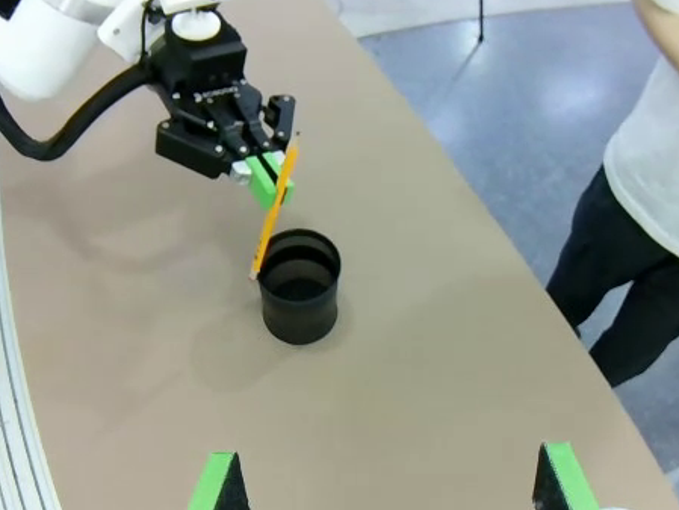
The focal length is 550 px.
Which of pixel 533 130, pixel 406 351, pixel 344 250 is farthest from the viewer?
pixel 533 130

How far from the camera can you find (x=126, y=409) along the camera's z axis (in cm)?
53.6

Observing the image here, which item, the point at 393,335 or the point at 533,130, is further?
the point at 533,130

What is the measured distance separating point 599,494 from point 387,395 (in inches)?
10.03

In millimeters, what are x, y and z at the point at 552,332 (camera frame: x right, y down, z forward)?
(247, 87, 599)

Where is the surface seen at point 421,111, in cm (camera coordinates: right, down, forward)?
(32.4, -58.8, 217.2)

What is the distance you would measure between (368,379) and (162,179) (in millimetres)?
376

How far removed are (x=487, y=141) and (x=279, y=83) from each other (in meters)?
1.472

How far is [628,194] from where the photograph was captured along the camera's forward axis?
2.544ft

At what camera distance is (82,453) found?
0.507 m

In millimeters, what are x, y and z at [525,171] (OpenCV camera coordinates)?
(709, -330, 2020)

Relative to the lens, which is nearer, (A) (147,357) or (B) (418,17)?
(A) (147,357)

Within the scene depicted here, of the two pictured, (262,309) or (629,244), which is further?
(629,244)

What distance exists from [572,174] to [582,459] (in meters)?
1.739

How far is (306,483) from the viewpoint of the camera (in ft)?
1.652

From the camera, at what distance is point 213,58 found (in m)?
0.421

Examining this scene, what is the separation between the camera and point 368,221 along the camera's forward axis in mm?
672

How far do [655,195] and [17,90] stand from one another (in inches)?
32.77

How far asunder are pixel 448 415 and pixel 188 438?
0.270 metres

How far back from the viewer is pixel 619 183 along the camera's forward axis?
2.586 ft

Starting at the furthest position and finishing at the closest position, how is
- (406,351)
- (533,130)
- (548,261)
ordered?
1. (533,130)
2. (548,261)
3. (406,351)

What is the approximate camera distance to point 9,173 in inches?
27.78

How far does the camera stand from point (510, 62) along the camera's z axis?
2.405 metres
